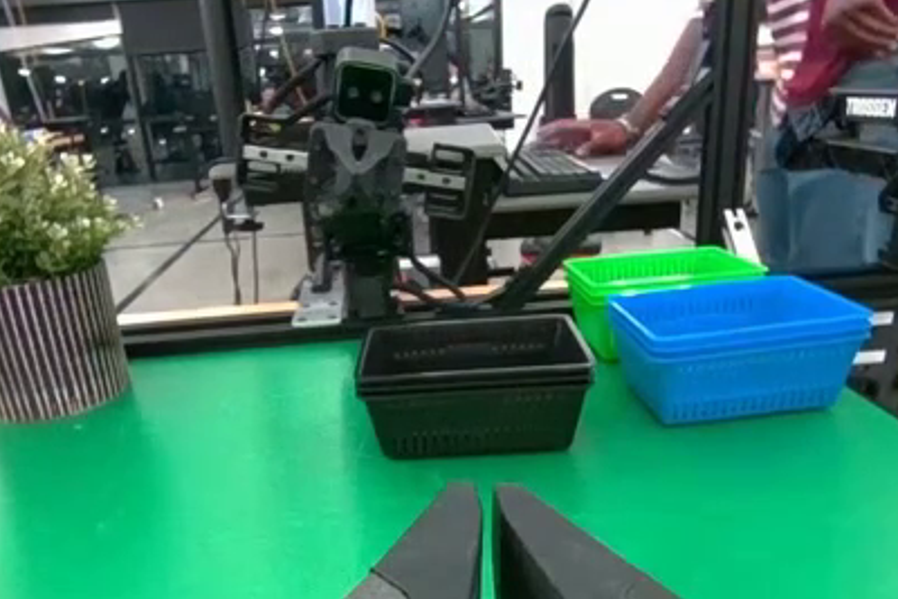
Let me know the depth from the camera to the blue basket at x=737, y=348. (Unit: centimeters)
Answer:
48.0 centimeters, roughly.
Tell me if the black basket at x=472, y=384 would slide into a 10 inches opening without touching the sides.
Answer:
Yes
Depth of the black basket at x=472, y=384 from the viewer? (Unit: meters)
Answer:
Close to 0.464 meters.
